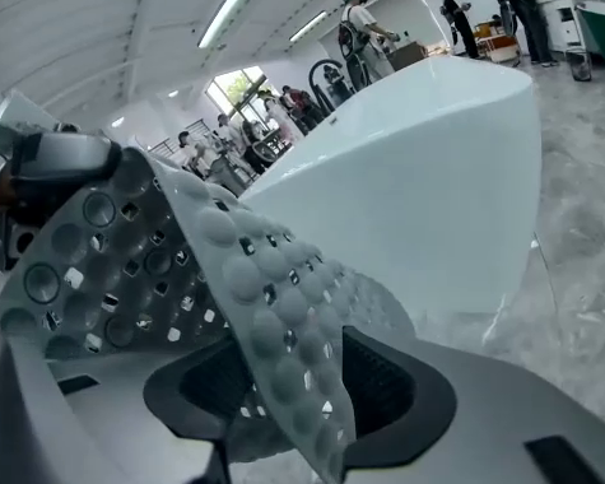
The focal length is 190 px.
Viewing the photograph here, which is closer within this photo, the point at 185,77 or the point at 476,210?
the point at 476,210

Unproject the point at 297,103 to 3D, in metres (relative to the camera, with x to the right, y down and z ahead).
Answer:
(-0.117, -3.071, 3.718)

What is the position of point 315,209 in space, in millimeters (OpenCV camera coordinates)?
(29, -73, 430)

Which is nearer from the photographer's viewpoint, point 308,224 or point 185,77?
point 308,224

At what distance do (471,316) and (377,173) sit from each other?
20.38 inches

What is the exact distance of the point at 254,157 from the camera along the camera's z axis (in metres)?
2.954

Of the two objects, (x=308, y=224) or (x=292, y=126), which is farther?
(x=292, y=126)

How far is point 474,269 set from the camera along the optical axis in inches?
13.34

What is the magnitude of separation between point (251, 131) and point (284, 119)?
2.589 meters

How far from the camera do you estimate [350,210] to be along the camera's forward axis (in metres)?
0.380

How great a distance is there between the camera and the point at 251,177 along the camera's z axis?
2.960 metres

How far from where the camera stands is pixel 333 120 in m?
0.904

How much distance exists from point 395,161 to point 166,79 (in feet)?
13.525

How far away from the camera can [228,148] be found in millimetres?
2660

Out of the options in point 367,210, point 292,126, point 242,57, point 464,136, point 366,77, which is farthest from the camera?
point 242,57

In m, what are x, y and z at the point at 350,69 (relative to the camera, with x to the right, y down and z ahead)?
(0.530, -1.882, 1.635)

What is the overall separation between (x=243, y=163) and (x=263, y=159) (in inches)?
12.55

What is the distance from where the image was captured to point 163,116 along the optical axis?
92.78 inches

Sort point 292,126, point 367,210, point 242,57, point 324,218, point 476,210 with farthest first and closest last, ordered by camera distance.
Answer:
point 242,57, point 292,126, point 324,218, point 367,210, point 476,210

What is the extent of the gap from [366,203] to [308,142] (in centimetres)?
53.8

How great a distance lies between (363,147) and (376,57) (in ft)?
7.480

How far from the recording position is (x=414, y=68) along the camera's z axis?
2.723ft

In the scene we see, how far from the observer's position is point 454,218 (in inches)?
11.04
